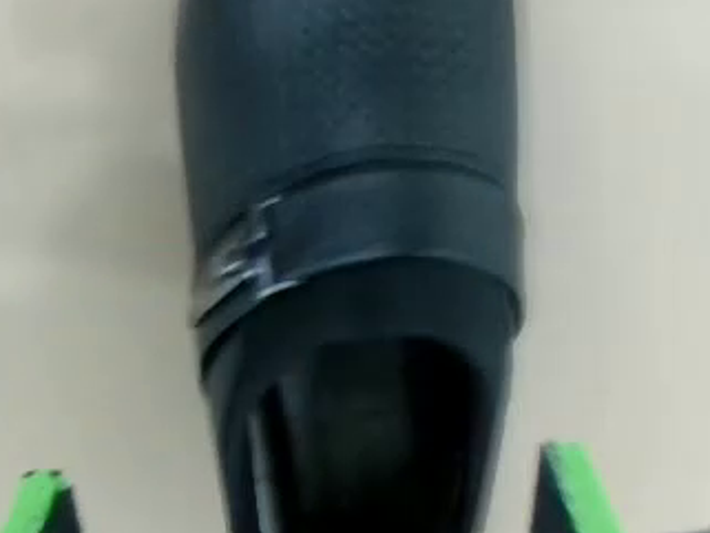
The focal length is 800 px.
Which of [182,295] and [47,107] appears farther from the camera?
[182,295]

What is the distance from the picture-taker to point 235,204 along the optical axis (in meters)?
0.189

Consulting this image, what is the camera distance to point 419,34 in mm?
186

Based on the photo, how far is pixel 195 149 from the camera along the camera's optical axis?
20.8 centimetres

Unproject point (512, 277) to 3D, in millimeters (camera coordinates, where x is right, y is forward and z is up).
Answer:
(36, 183, -2)

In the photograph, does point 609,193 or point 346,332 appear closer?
point 346,332

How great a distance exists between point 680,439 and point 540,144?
0.134 m

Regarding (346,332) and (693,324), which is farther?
(693,324)

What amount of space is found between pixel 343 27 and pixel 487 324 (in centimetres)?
7.8

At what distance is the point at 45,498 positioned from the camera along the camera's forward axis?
0.385ft

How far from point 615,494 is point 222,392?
0.612 feet

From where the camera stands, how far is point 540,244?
26.6 cm

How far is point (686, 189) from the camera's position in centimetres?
26.7

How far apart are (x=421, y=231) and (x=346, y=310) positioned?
0.93 inches

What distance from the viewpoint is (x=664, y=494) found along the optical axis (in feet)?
0.996

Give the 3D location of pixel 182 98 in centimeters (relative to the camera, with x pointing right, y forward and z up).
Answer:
(-4.7, 21.7, 4.7)

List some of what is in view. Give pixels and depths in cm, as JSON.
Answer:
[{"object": "black shoe", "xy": [348, 78], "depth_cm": 18.5}]

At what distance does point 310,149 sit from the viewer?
18.3cm
